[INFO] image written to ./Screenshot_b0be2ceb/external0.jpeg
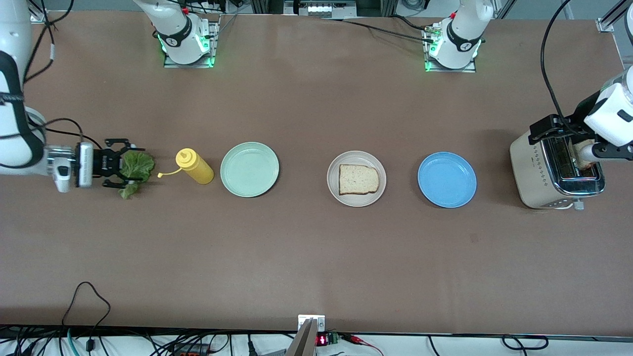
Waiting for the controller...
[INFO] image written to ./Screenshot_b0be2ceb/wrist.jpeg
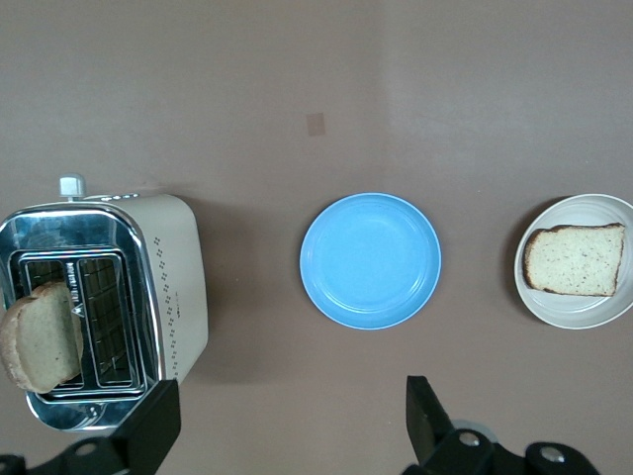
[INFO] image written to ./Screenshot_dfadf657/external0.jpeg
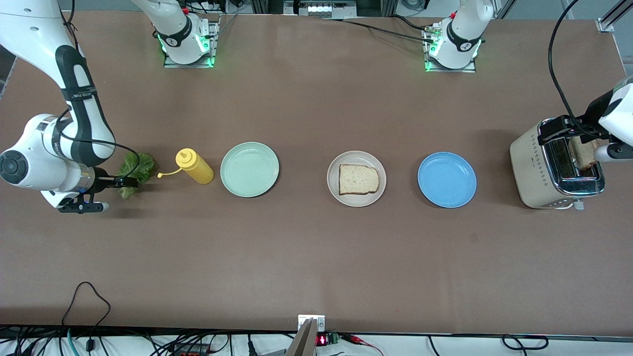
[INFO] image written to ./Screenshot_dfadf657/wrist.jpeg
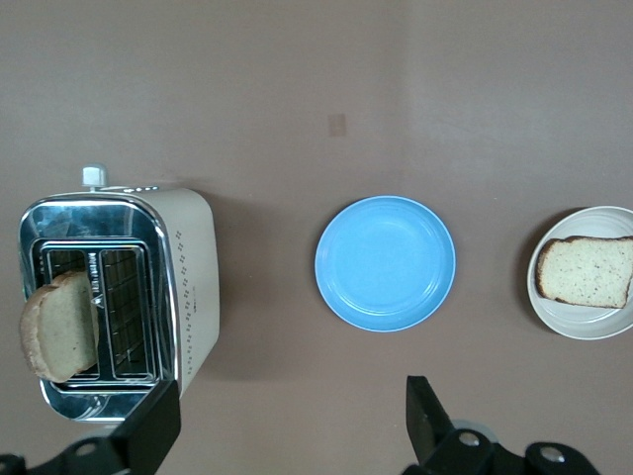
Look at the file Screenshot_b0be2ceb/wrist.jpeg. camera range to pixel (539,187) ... 21 inches.
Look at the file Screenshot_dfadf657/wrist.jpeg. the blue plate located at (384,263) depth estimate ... 22 inches.
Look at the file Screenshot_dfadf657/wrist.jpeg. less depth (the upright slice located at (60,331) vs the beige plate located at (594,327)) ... The upright slice.
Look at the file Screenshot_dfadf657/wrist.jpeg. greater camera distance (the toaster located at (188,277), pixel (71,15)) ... Pixel (71,15).
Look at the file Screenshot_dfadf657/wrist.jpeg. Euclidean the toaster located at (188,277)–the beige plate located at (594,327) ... 23 inches.
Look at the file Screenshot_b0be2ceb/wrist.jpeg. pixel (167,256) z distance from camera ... 17 inches.
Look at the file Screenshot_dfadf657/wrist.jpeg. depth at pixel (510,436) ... 24 inches.
